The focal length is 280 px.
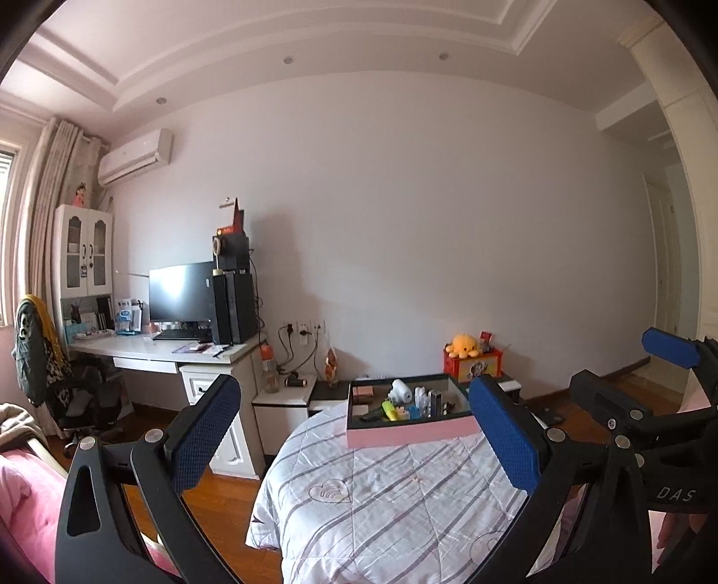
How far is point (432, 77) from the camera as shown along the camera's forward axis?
5.041ft

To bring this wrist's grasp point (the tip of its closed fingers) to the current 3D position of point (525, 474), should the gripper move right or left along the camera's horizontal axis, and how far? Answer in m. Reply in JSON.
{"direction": "right", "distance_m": 0.053}

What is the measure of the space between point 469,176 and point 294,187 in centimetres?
113.7

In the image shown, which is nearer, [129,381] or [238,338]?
[238,338]

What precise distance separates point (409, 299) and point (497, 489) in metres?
1.35

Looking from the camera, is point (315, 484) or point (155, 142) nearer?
point (315, 484)

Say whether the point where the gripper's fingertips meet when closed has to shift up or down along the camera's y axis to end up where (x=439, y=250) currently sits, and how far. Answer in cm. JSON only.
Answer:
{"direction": "up", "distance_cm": 30.4}

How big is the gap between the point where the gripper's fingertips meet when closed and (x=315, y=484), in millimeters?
369

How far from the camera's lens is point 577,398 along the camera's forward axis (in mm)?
95

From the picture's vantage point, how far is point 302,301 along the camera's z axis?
1627 millimetres

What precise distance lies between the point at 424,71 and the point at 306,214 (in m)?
1.44

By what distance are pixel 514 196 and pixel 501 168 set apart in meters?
0.22

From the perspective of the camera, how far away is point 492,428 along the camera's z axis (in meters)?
0.08

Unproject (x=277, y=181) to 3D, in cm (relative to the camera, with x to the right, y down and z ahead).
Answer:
(-47.2, -71.8, 160.4)

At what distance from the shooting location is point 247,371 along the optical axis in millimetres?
1287

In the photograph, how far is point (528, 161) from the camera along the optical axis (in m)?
1.56

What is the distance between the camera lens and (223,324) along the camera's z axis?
4.273 feet

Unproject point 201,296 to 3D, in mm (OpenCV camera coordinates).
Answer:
(-899, 5, 1482)

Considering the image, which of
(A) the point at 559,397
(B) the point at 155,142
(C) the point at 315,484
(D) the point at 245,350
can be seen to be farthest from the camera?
(A) the point at 559,397

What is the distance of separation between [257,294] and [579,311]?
2343 millimetres

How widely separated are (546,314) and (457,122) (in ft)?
4.87

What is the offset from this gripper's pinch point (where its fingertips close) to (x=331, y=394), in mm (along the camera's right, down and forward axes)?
(-110, 505, 1307)

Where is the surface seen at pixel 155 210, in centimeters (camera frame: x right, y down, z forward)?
(-147.7, -63.9, 162.8)

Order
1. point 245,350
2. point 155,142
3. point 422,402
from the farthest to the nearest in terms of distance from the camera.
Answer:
point 155,142 > point 245,350 > point 422,402

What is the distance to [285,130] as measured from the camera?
1.59m

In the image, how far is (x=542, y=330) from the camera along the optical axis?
5.290ft

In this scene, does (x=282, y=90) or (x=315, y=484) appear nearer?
(x=315, y=484)
